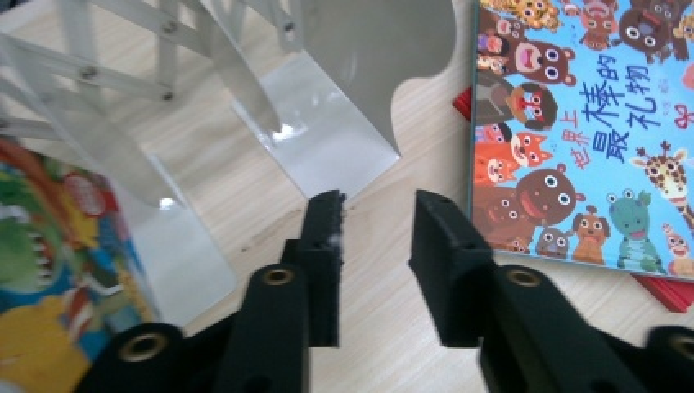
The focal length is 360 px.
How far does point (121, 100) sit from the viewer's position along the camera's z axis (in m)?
0.309

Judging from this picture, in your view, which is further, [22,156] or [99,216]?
[99,216]

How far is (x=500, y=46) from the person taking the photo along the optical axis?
0.999 feet

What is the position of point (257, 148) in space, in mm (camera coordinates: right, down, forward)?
(-76, -42, 303)

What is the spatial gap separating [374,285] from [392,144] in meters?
0.118

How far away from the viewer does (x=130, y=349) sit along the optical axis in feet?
0.188

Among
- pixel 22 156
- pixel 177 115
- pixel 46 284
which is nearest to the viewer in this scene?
pixel 46 284

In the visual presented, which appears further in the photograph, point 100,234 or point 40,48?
point 100,234

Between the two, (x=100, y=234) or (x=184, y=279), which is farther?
(x=184, y=279)

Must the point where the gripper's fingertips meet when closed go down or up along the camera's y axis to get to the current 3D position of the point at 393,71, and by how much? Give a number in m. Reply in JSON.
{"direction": "up", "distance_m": 0.089}

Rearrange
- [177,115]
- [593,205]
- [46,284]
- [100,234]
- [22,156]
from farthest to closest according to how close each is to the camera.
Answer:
[177,115] → [593,205] → [100,234] → [22,156] → [46,284]

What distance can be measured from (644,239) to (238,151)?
32.2 cm

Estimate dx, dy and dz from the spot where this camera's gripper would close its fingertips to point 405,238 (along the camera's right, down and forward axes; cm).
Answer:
(3.8, 2.6, 17.6)

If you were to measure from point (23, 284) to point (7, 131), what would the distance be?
0.097 meters

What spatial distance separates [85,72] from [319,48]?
0.168m

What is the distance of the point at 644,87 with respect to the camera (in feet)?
0.980

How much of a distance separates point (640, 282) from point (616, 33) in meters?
0.217

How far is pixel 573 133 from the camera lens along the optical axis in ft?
0.929

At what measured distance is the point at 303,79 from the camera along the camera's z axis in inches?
12.65

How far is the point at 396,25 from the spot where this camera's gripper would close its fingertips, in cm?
13.3

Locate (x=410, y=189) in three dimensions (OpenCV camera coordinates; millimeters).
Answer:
(53, -7, 300)

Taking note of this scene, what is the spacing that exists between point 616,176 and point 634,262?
0.067 meters

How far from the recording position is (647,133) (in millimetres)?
286

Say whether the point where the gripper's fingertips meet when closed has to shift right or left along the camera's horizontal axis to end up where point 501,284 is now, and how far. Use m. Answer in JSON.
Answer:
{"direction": "right", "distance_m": 0.020}

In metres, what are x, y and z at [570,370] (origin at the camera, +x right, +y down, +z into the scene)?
(0.031, 0.024, 0.048)

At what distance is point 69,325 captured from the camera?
0.184 meters

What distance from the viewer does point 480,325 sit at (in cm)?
7.9
